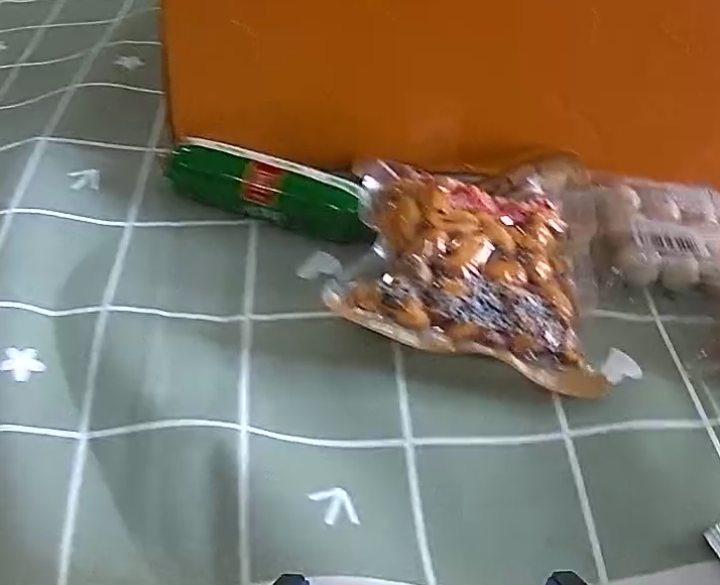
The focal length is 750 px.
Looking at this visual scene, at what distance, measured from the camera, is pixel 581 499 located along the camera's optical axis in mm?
199

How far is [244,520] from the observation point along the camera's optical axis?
187 mm

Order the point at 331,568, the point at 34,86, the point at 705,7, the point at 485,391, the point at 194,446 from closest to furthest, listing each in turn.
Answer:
the point at 331,568, the point at 194,446, the point at 485,391, the point at 705,7, the point at 34,86

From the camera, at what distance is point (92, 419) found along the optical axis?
207 mm

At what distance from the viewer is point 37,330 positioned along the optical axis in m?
0.228

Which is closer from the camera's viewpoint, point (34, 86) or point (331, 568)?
point (331, 568)

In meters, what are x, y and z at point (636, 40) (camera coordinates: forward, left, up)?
(0.259, -0.100, 0.098)

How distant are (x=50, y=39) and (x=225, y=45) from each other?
0.193 m

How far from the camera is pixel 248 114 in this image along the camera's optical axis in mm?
282

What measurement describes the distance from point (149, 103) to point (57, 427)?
181mm

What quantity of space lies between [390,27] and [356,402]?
0.134m

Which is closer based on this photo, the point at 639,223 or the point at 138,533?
the point at 138,533

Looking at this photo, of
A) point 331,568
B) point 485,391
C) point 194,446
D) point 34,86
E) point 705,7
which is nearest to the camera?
point 331,568

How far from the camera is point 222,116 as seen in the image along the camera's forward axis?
282 mm

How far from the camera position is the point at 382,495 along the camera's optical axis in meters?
0.197

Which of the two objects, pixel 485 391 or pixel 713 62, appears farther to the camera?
pixel 713 62

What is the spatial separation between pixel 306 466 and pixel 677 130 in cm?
20.4

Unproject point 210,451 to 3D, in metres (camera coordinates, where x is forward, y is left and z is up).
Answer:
(0.202, 0.042, -0.043)

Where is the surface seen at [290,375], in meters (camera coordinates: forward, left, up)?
(0.226, 0.021, -0.025)

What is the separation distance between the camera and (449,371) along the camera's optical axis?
0.230m

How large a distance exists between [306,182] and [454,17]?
0.079 metres

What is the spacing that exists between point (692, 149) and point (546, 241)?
0.338ft

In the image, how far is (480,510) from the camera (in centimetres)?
19.5
